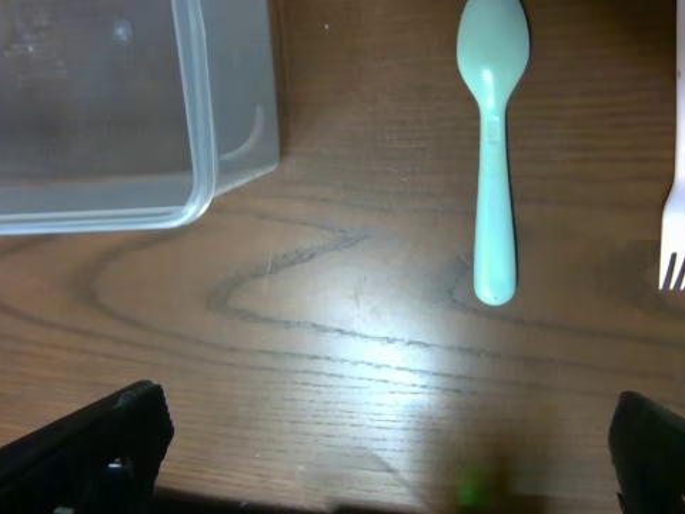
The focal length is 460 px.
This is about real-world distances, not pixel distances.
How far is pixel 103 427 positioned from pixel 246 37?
0.206 m

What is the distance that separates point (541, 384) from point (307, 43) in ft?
0.745

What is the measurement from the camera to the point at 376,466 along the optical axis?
30.3cm

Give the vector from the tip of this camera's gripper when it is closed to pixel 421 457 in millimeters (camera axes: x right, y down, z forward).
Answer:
(43, 94, 198)

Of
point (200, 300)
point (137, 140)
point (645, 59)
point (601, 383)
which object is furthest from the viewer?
point (200, 300)

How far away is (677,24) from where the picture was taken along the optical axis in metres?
0.191

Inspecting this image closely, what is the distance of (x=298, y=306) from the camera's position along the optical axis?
28.4 cm

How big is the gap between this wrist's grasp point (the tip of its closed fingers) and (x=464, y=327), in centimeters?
17.7

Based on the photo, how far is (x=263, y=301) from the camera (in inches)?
11.38

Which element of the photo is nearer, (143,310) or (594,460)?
(594,460)

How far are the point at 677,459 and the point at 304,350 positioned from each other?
0.774ft

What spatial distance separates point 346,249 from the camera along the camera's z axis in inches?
10.46

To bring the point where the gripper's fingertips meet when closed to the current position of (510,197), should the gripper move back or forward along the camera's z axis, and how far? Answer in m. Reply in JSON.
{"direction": "forward", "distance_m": 0.139}

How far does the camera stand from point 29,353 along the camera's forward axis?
0.350 metres

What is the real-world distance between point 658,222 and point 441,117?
4.77 inches

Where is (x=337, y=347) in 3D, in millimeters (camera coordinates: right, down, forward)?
(-2, 55, 285)

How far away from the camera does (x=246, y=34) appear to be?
23.3 cm

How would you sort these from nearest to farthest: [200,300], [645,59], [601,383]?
1. [645,59]
2. [601,383]
3. [200,300]

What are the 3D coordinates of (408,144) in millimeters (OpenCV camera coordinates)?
(35, -59, 240)

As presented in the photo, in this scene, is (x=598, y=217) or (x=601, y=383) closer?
(x=598, y=217)

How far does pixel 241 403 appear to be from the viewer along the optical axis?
315 mm

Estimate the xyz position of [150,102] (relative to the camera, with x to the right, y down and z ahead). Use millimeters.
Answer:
(-108, -88, 270)

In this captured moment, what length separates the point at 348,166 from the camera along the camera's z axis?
0.827 feet

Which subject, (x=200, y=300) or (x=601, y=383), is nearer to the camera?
(x=601, y=383)

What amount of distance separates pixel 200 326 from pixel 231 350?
0.025 m

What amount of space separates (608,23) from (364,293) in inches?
7.18

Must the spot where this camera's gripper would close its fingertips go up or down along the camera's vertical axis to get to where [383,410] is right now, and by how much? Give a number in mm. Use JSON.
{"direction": "down", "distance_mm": 62}
